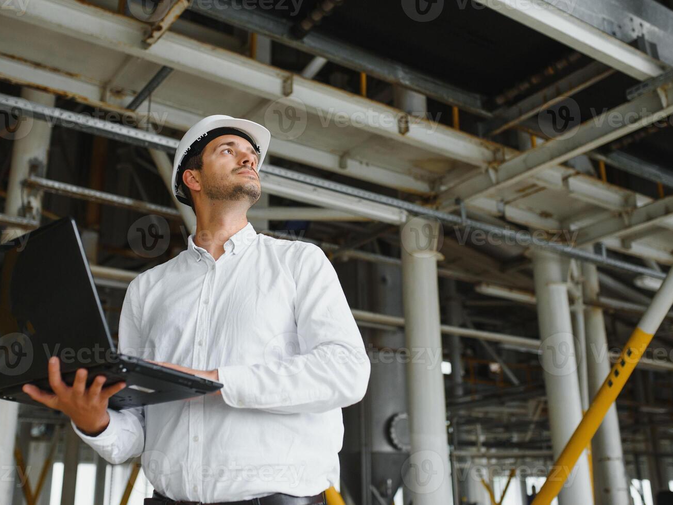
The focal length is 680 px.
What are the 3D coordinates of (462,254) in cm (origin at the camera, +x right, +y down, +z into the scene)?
(172, 2, 930)

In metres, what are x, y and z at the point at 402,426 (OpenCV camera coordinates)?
(0.93, 2.45, 9.52)

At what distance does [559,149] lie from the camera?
211 inches

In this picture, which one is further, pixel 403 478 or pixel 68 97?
pixel 403 478

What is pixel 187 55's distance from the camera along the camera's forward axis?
4.38m

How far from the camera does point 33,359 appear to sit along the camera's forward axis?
5.27ft

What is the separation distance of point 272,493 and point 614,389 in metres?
4.23

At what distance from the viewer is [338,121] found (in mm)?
5228

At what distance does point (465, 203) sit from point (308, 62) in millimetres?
2519

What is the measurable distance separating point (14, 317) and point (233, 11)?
10.2 ft

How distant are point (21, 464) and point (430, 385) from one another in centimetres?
664

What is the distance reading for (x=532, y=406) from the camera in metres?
15.1

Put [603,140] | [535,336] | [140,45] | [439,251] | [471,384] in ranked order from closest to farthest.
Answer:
[140,45], [603,140], [439,251], [471,384], [535,336]

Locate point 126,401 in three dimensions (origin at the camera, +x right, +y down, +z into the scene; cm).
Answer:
(-55, 39, 175)

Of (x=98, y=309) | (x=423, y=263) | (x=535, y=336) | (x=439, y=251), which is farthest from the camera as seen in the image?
(x=535, y=336)

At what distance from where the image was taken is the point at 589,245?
7.34 metres

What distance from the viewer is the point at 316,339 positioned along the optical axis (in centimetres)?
174

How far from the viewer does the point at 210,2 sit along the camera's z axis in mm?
4139

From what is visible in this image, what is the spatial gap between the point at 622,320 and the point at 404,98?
12.6 meters

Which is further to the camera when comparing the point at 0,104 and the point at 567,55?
the point at 567,55

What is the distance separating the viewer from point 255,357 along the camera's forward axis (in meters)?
1.79

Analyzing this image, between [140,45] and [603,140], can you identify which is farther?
[603,140]

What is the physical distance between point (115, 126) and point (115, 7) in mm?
847
